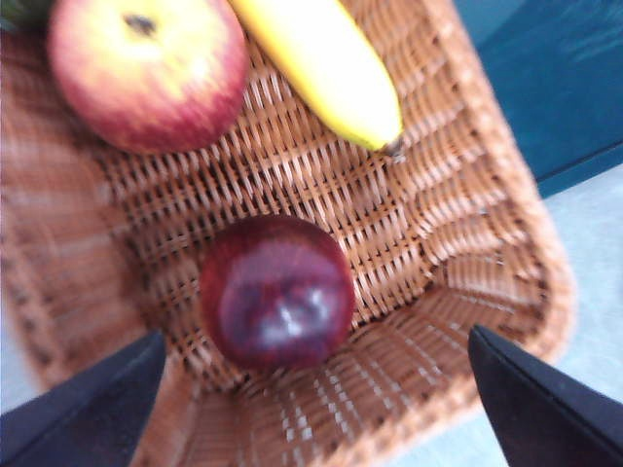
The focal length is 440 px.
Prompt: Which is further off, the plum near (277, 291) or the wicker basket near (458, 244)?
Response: The wicker basket.

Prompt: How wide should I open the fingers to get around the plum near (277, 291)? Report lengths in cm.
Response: Roughly 6 centimeters.

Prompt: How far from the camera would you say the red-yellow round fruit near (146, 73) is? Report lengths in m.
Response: Roughly 0.15 meters.

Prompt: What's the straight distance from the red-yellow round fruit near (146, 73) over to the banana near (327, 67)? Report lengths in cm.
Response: Roughly 7 centimeters.

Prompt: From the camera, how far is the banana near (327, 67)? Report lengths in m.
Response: Roughly 0.18 meters.

